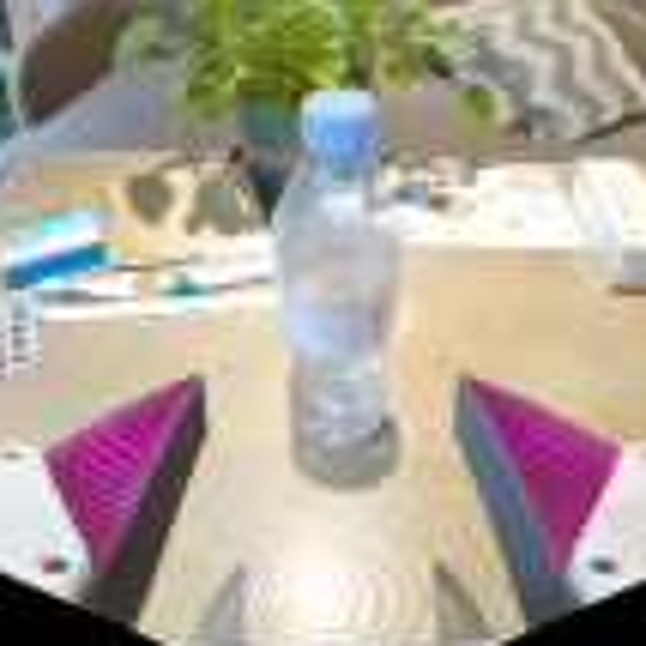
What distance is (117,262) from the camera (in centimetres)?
45.6

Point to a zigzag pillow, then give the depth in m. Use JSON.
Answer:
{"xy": [564, 63], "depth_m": 1.043}

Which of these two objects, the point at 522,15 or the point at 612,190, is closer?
the point at 612,190

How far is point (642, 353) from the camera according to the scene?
371 millimetres

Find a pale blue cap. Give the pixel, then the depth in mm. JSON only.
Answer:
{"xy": [341, 123], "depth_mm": 197}

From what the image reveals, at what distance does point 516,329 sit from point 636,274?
12.9cm

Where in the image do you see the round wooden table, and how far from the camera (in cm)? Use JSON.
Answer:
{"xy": [564, 359], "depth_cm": 37.4}

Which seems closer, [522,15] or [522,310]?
[522,310]

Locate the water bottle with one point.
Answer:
[341,280]

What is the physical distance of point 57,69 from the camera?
114.6cm

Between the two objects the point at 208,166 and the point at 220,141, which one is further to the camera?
the point at 220,141

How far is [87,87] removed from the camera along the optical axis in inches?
50.72

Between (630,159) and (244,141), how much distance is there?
0.95 meters

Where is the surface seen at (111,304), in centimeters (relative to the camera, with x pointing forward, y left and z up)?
(42.0, 17.6, 0.8)

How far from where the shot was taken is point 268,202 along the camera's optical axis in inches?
20.42

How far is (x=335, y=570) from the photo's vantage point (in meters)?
0.27

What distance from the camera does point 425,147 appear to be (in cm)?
107.9

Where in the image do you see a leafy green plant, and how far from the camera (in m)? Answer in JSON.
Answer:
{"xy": [286, 9], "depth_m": 0.388}

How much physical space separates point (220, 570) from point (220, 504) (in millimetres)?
45

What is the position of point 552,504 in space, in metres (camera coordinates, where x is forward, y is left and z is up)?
(0.094, -0.044, -0.039)

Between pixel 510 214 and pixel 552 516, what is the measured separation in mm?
469

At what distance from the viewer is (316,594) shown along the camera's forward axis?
263 millimetres
